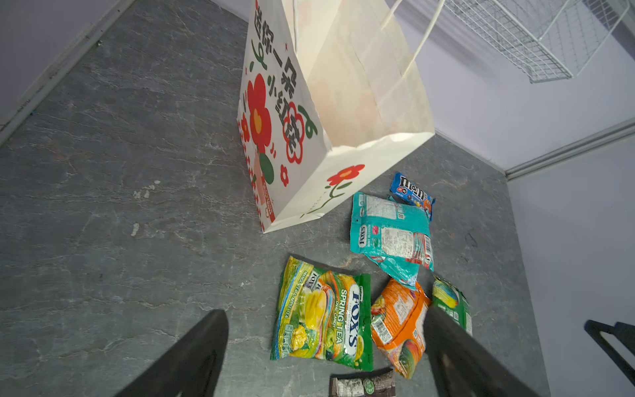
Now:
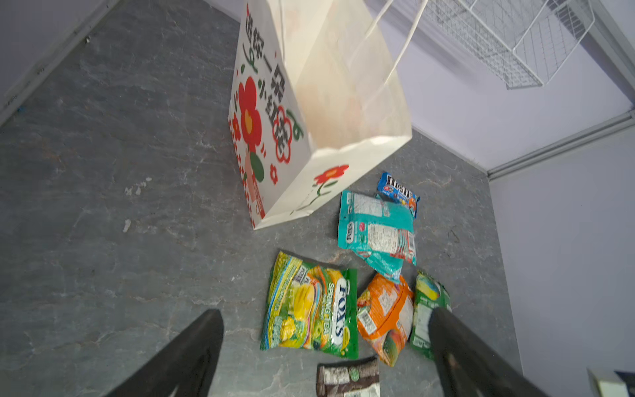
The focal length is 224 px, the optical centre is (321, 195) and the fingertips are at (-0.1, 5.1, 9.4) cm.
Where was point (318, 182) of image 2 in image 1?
[332, 184]
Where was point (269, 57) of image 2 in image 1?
[279, 50]
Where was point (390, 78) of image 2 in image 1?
[408, 71]
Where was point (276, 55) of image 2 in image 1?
[287, 47]
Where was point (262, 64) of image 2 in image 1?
[271, 59]
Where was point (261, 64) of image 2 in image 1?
[271, 59]
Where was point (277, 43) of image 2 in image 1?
[289, 34]
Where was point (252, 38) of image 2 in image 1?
[261, 32]
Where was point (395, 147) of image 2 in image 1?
[416, 144]
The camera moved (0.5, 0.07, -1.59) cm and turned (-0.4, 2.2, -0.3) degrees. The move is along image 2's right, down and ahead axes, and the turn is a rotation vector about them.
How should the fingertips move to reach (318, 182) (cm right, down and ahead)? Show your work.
Same point in image 1: (332, 184)
Lens distortion: small
With the camera's turn undone = (332, 184) rotated by (0.4, -2.2, 0.3) degrees = (323, 182)
Parallax in x = 323 - 318 = 5 px, too small to triangulate
Depth by eye ≈ 24.5 cm
Right of the camera = (x - centre x) × depth / focal length = (318 - 321) × 24.5 / 224 = -0.3 cm
Down from the camera = (y - centre y) × depth / focal length = (182 - 195) × 24.5 / 224 = -1.4 cm
From the fingertips = (right, down, depth) - fingertips = (-0.3, -1.4, 24.5) - (-0.1, 5.1, 9.4) = (-0.2, -6.5, 15.1) cm
Between the fingers? no
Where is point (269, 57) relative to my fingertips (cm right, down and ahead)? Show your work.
Same point in image 1: (279, 50)
Lens distortion: small
With the camera's turn undone = (279, 50) rotated by (0.4, -2.2, 0.3) degrees = (271, 46)
Parallax in y = 46 - 57 = -11 px
Pixels from centre = 46 - 195 = -149 px
Depth = (focal length × move down - pixels from centre × move ahead) / parallax = (224 × 0.07 - (-149) × (-1.59)) / (-11) = (15.68 - 236.91) / (-11) = -221.23 / (-11) = 20.1 cm
Right of the camera ≈ -4.7 cm
Down from the camera ≈ -11.7 cm
From the fingertips = (right, down, depth) - fingertips = (-4.7, -11.7, 20.1) - (-0.1, 5.1, 9.4) = (-4.6, -16.8, 10.7) cm
Between the fingers? no
